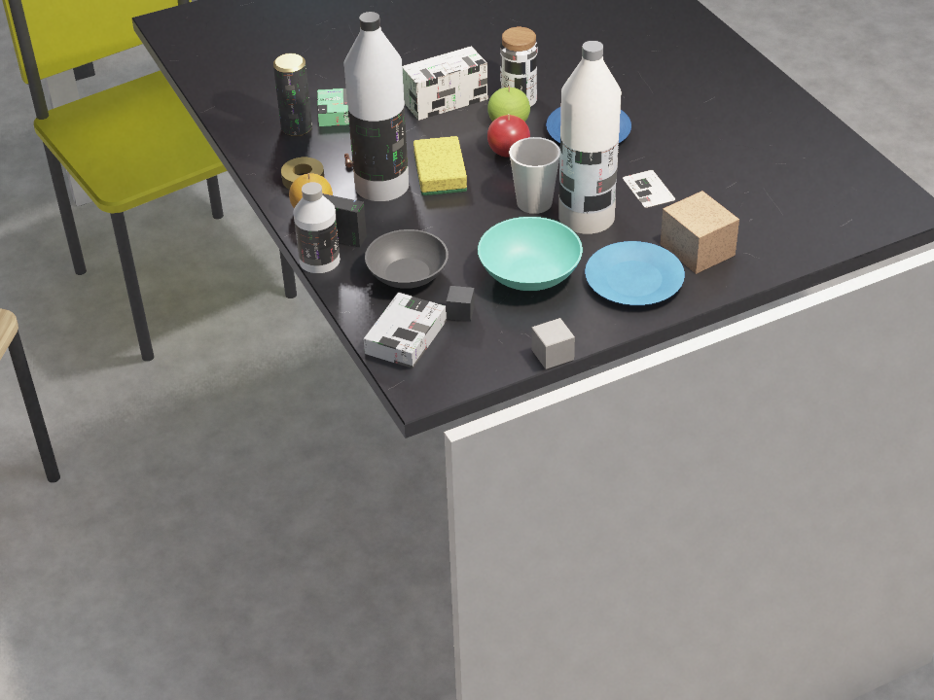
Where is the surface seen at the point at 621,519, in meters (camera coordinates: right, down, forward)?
(0.218, 0.240, 2.248)

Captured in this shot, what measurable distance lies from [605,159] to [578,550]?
0.588 meters

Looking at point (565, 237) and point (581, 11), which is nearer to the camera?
point (565, 237)

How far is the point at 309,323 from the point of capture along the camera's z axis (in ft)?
12.345

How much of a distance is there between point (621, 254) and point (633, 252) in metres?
0.020

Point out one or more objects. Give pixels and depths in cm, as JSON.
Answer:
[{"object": "box", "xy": [445, 83], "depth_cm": 268.8}, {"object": "jar", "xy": [520, 61], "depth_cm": 265.6}]

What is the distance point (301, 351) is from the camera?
369.1cm

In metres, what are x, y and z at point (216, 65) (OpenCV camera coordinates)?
(-0.449, -0.510, 2.852)

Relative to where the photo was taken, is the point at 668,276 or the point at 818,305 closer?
the point at 818,305

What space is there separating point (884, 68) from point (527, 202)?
2.346 m

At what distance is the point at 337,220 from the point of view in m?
2.442

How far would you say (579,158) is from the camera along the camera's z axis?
238.3 cm

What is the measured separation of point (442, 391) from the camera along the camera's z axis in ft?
7.304

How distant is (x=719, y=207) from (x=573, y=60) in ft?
1.845

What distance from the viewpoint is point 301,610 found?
3140 mm

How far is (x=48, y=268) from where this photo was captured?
393.3 cm

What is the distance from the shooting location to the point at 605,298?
2.362 m

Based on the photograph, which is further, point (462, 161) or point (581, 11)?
point (581, 11)
